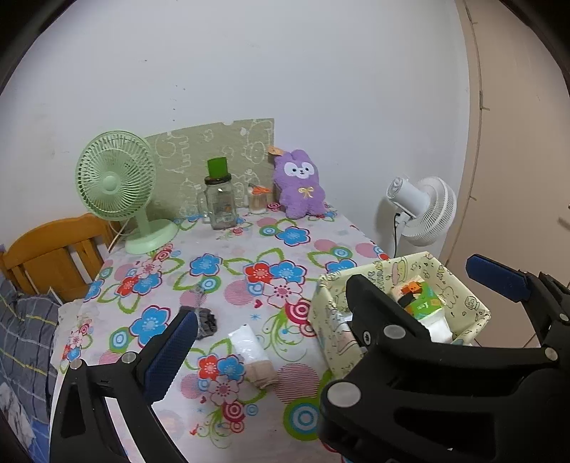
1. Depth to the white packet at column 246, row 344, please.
269 millimeters
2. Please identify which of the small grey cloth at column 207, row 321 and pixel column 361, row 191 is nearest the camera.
the small grey cloth at column 207, row 321
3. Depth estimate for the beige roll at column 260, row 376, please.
234 millimeters
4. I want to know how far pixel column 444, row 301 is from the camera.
256 millimeters
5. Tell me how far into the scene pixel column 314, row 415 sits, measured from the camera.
199 millimeters
